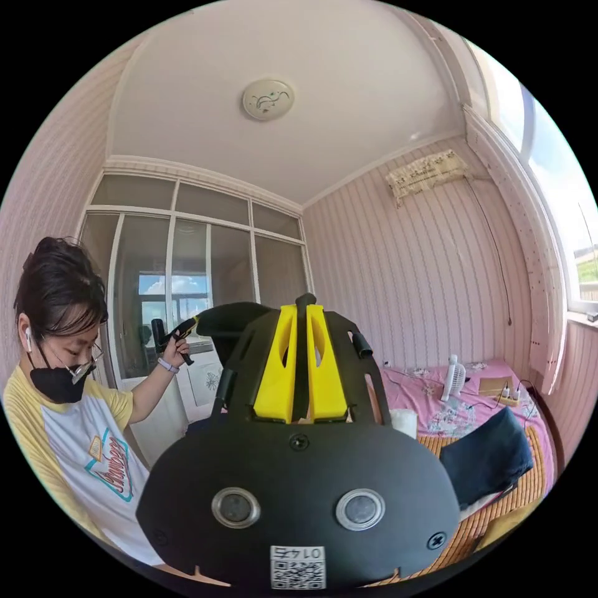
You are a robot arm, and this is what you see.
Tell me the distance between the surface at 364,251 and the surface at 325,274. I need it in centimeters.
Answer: Approximately 67.5cm.
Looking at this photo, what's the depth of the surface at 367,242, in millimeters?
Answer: Approximately 2011mm.
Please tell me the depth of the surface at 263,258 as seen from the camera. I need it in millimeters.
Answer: Approximately 2227mm.
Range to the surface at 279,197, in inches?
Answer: Approximately 92.8in.
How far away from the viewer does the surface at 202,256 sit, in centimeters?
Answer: Approximately 164.8cm.
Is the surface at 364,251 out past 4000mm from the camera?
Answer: No.
